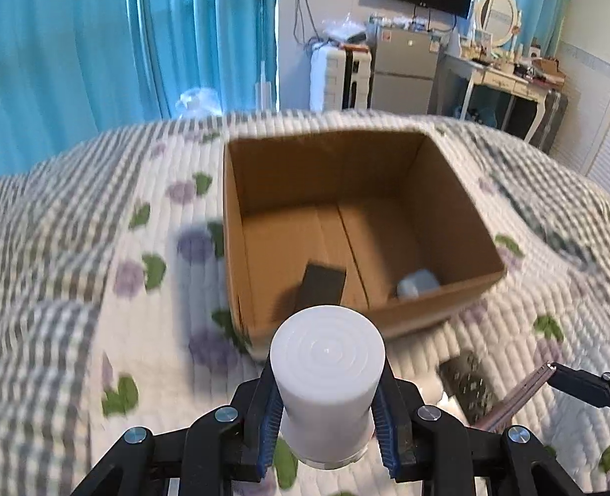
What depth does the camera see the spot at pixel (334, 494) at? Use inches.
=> Maybe 7.1 inches.
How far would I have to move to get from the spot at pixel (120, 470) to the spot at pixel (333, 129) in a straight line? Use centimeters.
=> About 30.4 centimeters apart.
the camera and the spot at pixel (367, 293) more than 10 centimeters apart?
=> yes
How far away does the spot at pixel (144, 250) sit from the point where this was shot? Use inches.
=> It's about 11.5 inches away.
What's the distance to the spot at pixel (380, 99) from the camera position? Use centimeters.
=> Roughly 164.3 centimeters.
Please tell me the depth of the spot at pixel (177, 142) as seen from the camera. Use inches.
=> I'd estimate 17.5 inches.
